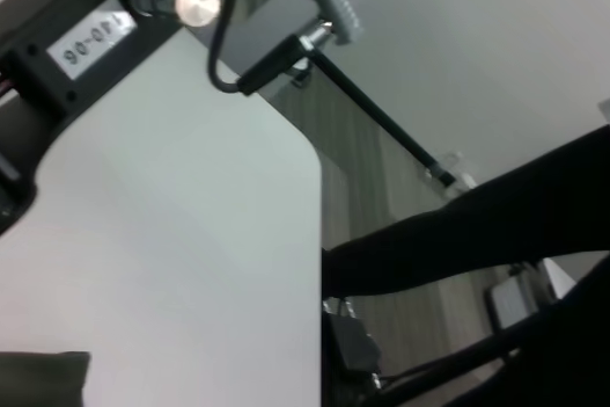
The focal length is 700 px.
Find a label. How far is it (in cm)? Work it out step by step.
Position in the image: (85, 44)
Opposite edges: (59, 66), (125, 10)
Size in pixels = √((125 - 59)² + (66 - 10)²) = 87 px
Actual size ≈ 2.0 cm
Distance from the camera = focal length × actual size / size in pixels = 700 × 2.0 / 87 = 16.1 cm
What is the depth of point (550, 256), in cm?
121.1
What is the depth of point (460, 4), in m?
2.386
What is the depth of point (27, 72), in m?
0.151
